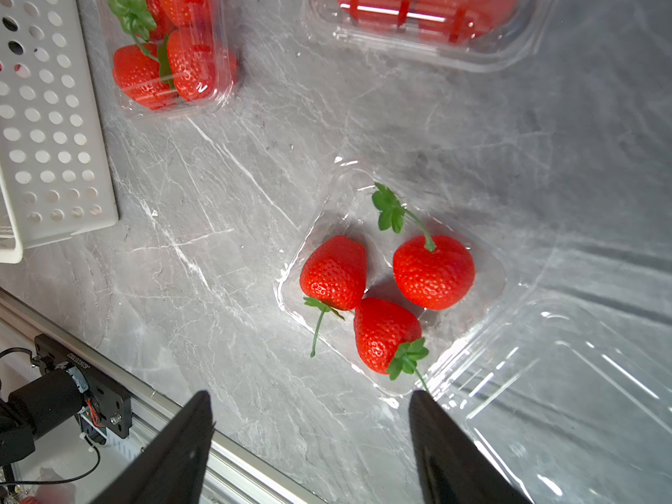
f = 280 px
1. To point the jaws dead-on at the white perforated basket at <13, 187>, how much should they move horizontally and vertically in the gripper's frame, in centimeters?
left 22.3 / up 2.8
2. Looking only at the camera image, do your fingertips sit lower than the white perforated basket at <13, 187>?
yes
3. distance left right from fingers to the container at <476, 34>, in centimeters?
right 6.6
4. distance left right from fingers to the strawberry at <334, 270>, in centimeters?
right 1.2
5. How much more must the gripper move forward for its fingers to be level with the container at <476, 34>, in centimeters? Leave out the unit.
7.7
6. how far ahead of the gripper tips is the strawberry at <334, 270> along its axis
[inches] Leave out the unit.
3.2
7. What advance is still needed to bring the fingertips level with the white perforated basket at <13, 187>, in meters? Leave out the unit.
0.142
